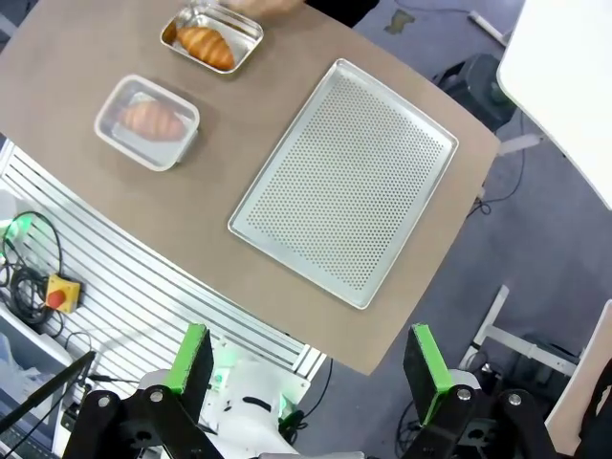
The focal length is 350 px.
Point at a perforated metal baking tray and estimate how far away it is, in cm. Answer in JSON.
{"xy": [349, 182], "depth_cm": 65.0}
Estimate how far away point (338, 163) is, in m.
0.647
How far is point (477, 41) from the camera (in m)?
1.608
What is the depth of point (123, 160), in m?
0.601
